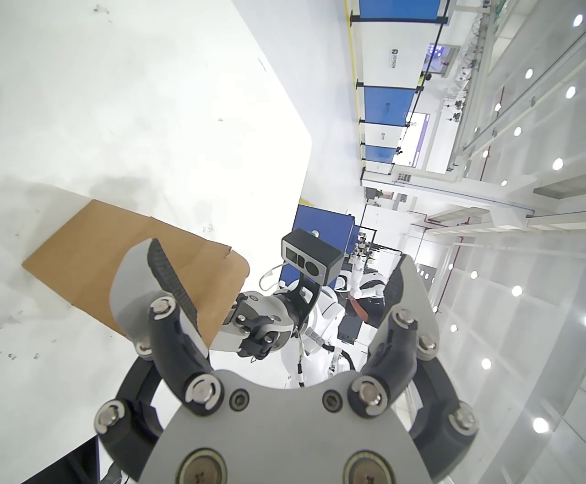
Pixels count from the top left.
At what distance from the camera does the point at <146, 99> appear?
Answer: Estimated at 220 mm.
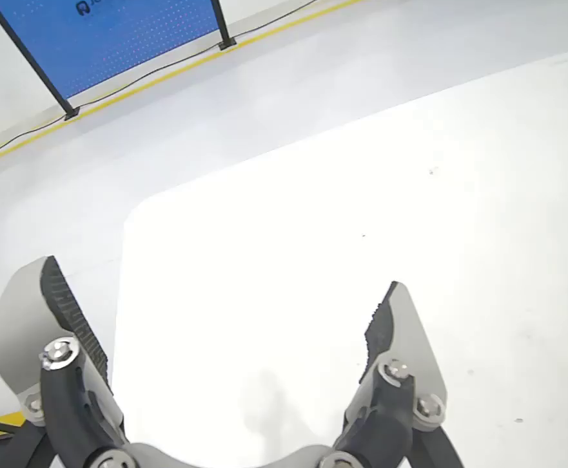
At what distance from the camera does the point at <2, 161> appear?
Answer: Estimated at 2157 mm.
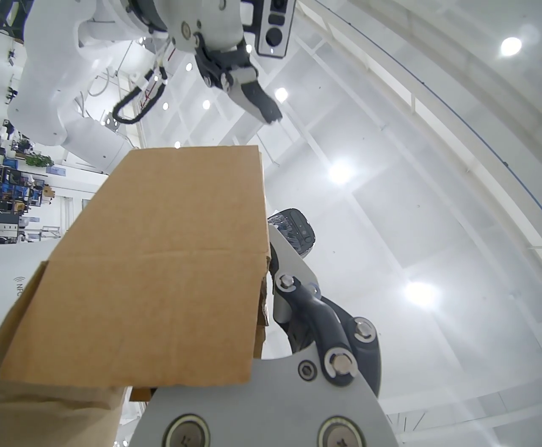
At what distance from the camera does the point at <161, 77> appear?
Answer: Estimated at 226 mm.
